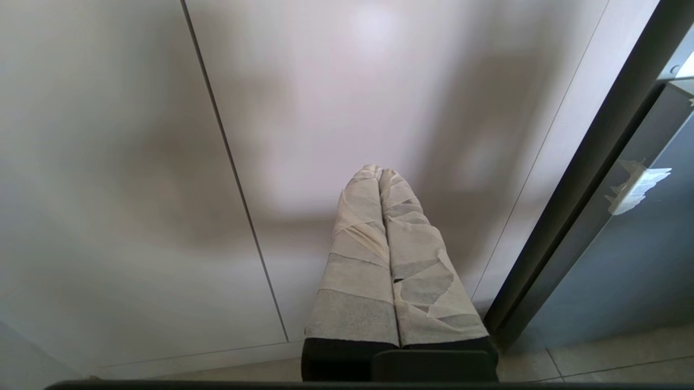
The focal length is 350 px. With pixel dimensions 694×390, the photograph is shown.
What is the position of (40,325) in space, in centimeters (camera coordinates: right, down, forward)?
(-57.2, 23.7, 66.1)

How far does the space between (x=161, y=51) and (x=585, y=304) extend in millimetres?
935

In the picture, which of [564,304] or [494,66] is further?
[564,304]

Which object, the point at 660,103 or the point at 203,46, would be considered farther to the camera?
the point at 660,103

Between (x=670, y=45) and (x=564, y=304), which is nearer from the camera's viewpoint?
(x=670, y=45)

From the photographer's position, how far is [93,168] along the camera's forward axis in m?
0.44

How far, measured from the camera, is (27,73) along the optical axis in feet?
1.15

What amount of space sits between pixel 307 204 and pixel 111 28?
0.32 m

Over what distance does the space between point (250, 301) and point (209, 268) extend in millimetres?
144

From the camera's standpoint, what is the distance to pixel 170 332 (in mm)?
762

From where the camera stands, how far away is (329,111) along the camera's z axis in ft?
1.43

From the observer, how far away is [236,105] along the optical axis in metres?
0.41

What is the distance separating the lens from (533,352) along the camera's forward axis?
3.229ft

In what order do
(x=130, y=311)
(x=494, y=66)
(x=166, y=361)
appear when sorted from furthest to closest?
1. (x=166, y=361)
2. (x=130, y=311)
3. (x=494, y=66)

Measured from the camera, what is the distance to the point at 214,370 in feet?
3.10

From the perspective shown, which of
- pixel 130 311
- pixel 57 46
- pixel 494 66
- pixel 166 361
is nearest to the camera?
pixel 57 46

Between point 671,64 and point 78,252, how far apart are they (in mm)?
866

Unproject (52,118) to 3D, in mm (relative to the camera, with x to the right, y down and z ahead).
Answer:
(-318, -88, 383)

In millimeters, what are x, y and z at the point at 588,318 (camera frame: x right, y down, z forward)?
(594, 293, 861)

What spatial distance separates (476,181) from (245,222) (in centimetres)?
37.4

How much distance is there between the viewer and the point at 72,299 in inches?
24.39

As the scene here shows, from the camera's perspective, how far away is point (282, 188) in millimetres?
513

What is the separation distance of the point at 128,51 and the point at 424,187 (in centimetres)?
42.1
